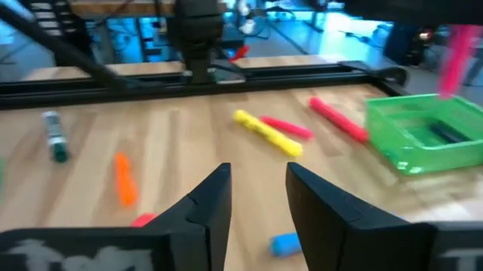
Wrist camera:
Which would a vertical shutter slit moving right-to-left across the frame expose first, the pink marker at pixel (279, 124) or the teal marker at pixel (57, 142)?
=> the pink marker
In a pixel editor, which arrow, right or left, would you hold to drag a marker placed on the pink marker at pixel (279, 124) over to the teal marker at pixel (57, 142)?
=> left
